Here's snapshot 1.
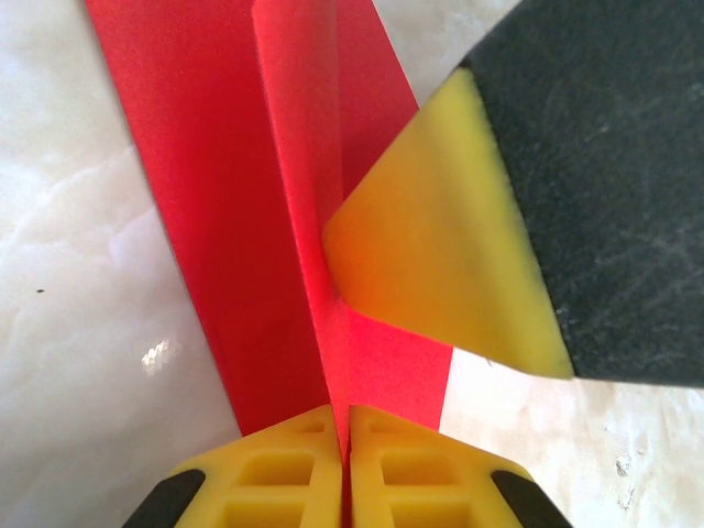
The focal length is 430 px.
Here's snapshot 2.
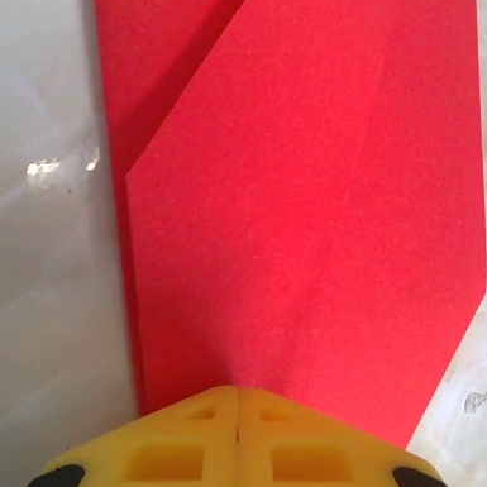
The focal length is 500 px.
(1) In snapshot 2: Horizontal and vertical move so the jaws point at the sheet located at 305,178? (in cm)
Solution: 1.3 centimeters right; 3.9 centimeters up
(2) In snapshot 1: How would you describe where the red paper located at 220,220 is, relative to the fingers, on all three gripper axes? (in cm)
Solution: 2.9 centimeters left; 3.9 centimeters up; 2.2 centimeters forward
